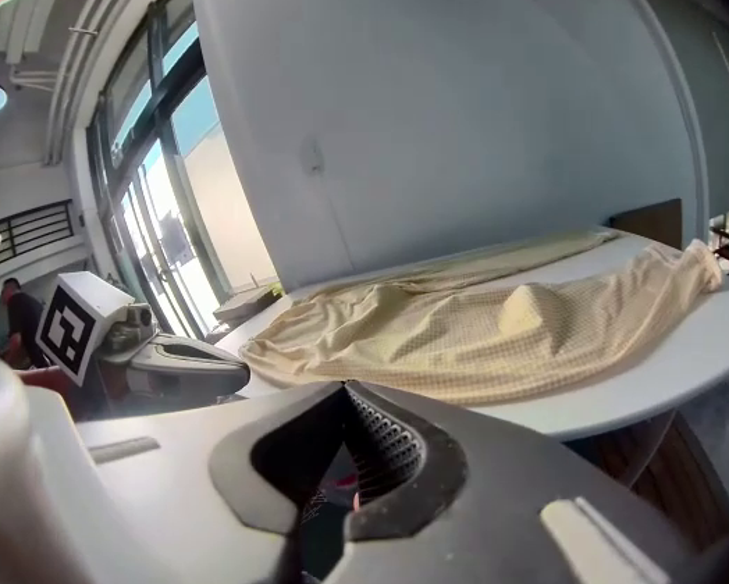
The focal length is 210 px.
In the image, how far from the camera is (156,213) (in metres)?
1.49

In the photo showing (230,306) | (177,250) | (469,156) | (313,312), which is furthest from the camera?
(177,250)

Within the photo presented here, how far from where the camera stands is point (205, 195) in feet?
4.22

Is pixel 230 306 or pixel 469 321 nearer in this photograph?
pixel 469 321

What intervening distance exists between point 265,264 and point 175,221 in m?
1.11

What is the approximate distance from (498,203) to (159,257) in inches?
115.64

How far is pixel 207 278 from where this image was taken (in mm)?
1501

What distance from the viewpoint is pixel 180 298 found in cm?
183.3

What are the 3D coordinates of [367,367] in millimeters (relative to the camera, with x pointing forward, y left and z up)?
(267, -5, -99)

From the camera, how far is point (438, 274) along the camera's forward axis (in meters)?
0.52

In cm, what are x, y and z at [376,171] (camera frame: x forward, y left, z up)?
(69.7, -4.8, 43.6)

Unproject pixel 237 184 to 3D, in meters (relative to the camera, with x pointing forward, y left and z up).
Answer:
(1.172, 0.854, 0.728)

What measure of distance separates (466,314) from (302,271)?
78.1 cm

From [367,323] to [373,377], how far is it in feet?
0.48

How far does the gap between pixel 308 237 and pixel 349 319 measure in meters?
0.55

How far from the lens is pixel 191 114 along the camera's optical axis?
1035 millimetres

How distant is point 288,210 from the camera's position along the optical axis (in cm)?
84.1

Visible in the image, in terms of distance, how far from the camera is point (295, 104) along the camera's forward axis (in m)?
0.64

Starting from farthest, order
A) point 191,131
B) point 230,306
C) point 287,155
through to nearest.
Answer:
point 191,131, point 230,306, point 287,155

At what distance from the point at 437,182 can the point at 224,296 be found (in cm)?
179.3

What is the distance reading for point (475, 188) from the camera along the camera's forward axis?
63.7cm

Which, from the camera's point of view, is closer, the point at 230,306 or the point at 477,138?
the point at 477,138

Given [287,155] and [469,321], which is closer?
[469,321]
